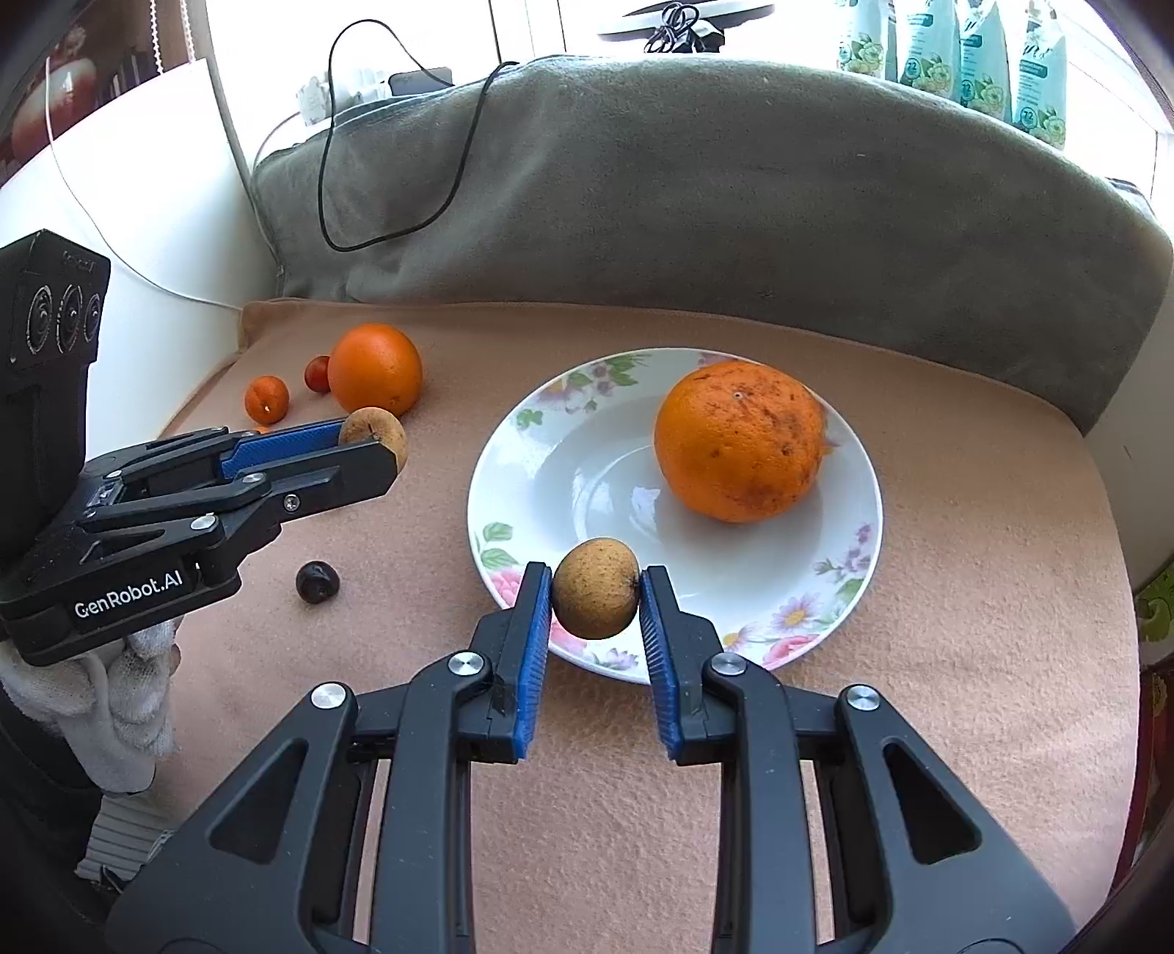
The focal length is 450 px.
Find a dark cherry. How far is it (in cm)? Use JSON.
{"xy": [316, 580], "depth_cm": 19.0}
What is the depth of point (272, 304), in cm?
39.5
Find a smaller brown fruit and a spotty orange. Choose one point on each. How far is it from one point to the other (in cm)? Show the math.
Smaller brown fruit: pixel (595, 599), depth ≈ 10.8 cm
Spotty orange: pixel (739, 439), depth ≈ 16.1 cm
Difference in the image plane ≈ 6.9 cm
Depth difference = 16.1 - 10.8 = 5.3 cm
Total distance = √(difference in the image plane² + depth difference²) = √(6.9² + 5.3²) = 8.7 cm
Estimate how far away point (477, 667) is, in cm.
7.6
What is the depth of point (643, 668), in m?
0.136
